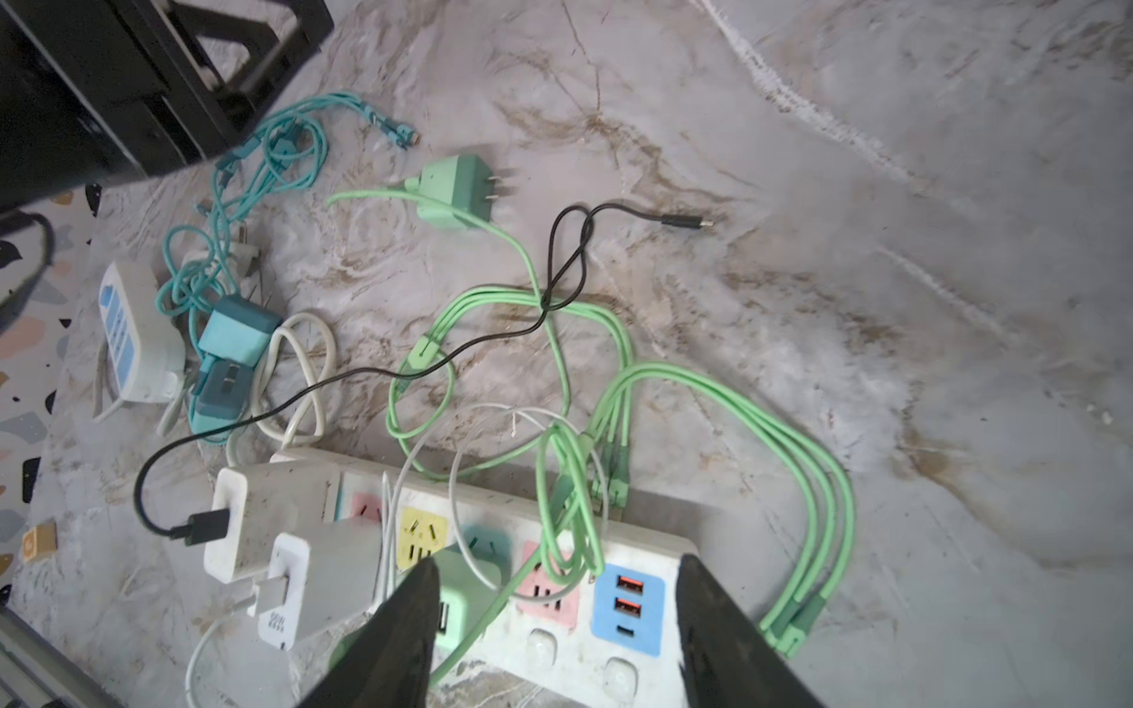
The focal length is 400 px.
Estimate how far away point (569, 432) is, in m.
0.177
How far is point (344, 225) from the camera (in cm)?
33.9
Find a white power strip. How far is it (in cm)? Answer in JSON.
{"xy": [595, 647], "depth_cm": 19.8}
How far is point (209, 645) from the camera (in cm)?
33.6
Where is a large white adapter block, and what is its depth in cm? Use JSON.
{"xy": [328, 556], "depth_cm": 21.4}
